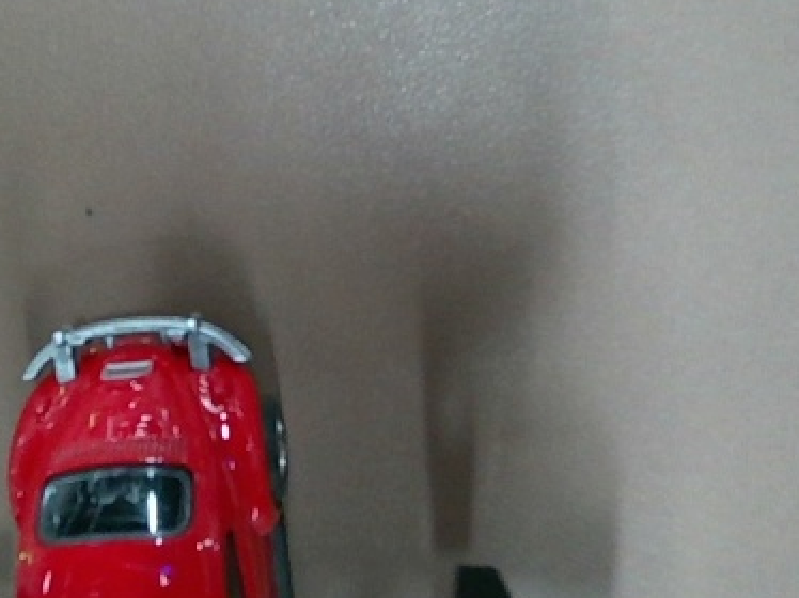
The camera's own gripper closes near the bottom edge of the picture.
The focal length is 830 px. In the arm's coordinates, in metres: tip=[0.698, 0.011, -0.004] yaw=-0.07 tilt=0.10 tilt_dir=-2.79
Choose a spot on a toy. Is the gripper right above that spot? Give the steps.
Toy: pixel (148, 470)
Where the gripper would land: (224, 588)
Offset right in the picture ~ -0.006 m
Offset up in the picture ~ 0.038 m
Picture right, in the arm's axes = (cos(yaw), sin(yaw)) = (cos(-0.07), sin(-0.07)) = (0.998, -0.070)
Picture up, in the arm's axes = (-sin(yaw), cos(yaw)) = (0.070, 0.998)
Move = offset right * picture right + offset up * picture up = -0.006 * (0.998, -0.070) + 0.038 * (0.070, 0.998) = (-0.003, 0.038) m
Target = tip + move = (0.698, 0.011) + (-0.003, 0.038) = (0.695, 0.049) m
Length of the move = sqrt((-0.003)**2 + 0.038**2) = 0.038 m
Lined up (within 0.02 m)? 0.038 >= 0.02, so no
